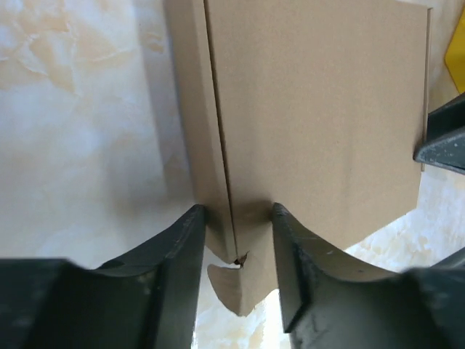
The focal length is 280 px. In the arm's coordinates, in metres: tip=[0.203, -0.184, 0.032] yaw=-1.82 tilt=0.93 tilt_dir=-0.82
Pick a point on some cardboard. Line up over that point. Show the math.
Cardboard: at (302, 92)
Going straight down, the gripper lands at: (238, 211)
Error right in the picture: about 0.033 m
Error up in the picture: about 0.061 m
Picture right, in the arm's axes = (cos(yaw), sin(yaw)) = (cos(-1.82), sin(-1.82)) = (-0.247, -0.969)
Picture up, in the arm's axes = (-sin(yaw), cos(yaw)) = (0.969, -0.247)
Move = error right * picture right + error up * picture up = 0.033 * (-0.247, -0.969) + 0.061 * (0.969, -0.247) = (0.051, -0.047) m
New position = tip + move = (0.203, -0.184) + (0.051, -0.047) = (0.254, -0.231) m
Length of the move = sqrt(0.051^2 + (-0.047)^2) = 0.069 m
Lined up before moving (within 0.02 m)? 0.069 >= 0.02, so no
